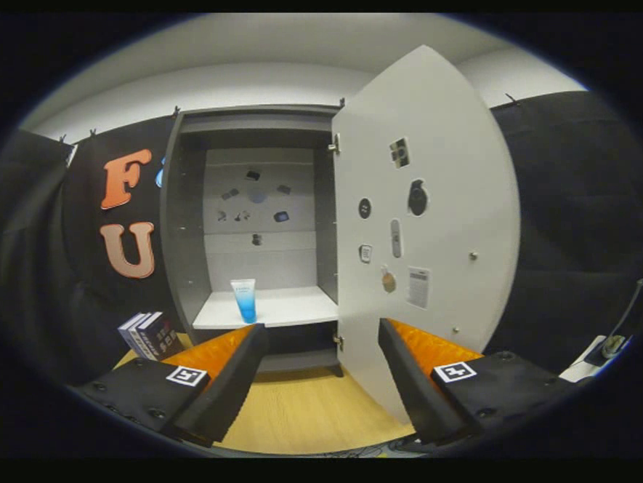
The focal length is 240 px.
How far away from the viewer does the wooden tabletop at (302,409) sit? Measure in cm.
approx. 47.3 cm
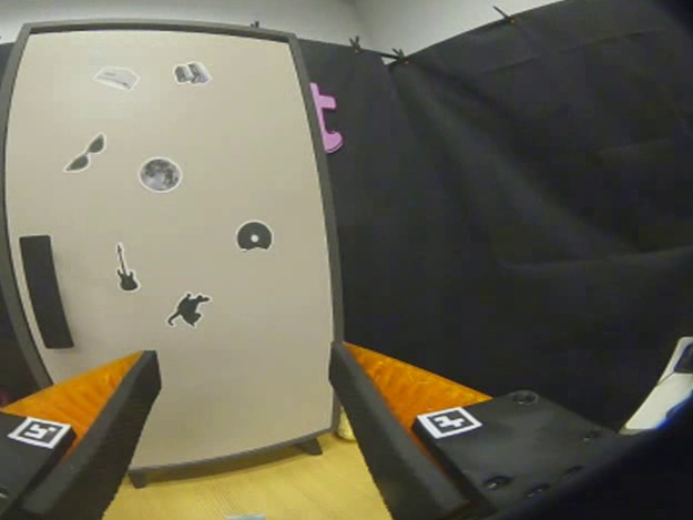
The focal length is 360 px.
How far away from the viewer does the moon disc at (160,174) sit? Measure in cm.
approx. 32.2 cm
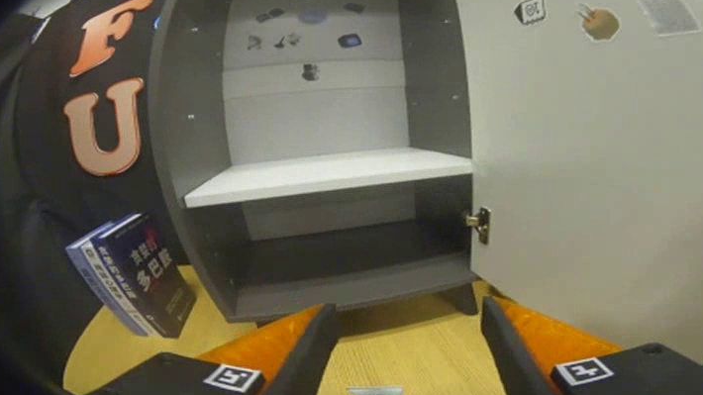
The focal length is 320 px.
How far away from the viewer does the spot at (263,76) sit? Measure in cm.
approx. 58.3 cm
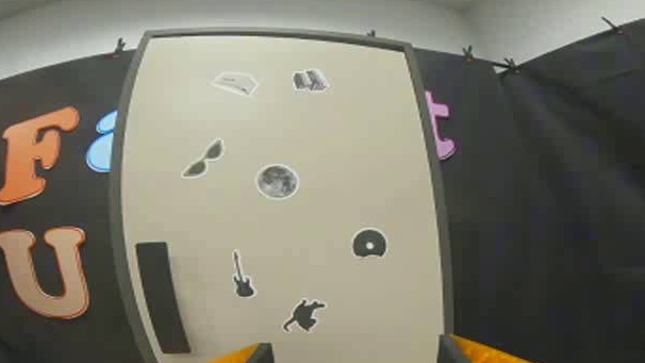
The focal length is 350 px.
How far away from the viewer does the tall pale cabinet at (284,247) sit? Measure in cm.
approx. 35.1 cm
